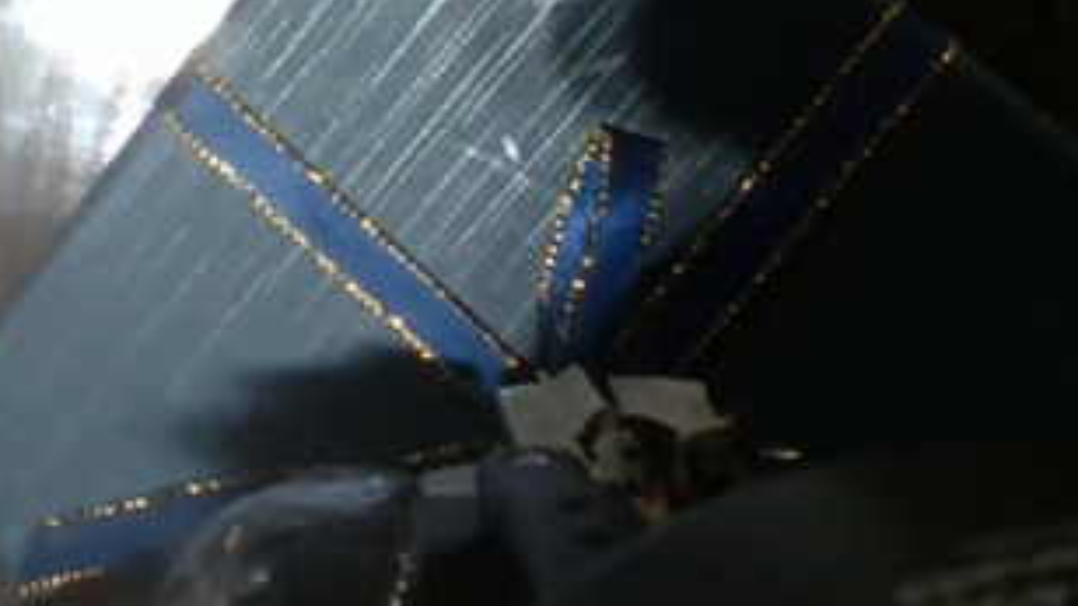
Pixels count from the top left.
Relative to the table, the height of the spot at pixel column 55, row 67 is 0.0 centimeters.
